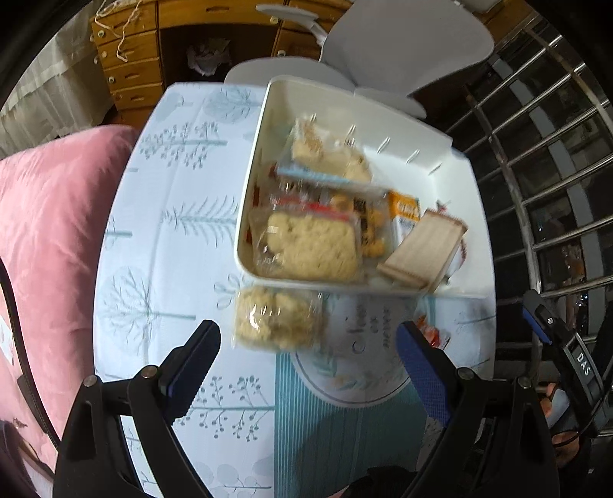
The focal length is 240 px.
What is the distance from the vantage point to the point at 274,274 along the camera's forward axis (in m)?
0.194

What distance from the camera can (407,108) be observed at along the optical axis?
0.394m

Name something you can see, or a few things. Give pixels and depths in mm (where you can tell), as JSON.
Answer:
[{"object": "white bin", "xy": [452, 161], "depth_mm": 322}, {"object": "beige wafer packet", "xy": [421, 249], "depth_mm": 224}, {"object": "grey office chair", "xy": [402, 34]}, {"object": "pink cushion", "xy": [50, 249]}]

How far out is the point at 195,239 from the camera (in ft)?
0.805

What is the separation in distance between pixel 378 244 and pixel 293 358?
0.160m

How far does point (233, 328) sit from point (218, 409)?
0.097 m

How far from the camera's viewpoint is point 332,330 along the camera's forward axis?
263mm

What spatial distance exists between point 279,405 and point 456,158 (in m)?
0.448

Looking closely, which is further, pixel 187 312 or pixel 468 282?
pixel 468 282

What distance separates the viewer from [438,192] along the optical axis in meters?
0.361

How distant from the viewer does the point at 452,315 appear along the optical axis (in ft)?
1.050

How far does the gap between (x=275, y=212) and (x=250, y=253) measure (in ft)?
0.157

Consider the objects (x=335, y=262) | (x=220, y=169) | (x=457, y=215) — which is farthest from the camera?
(x=457, y=215)

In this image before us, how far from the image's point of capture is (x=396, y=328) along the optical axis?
0.286 meters

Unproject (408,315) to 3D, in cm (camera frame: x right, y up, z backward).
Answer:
(14.2, -7.6, -29.7)

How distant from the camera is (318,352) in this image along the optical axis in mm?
252

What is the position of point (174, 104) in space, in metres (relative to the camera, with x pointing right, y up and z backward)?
(-0.211, 0.249, -0.275)

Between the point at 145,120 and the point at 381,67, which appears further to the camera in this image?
the point at 145,120
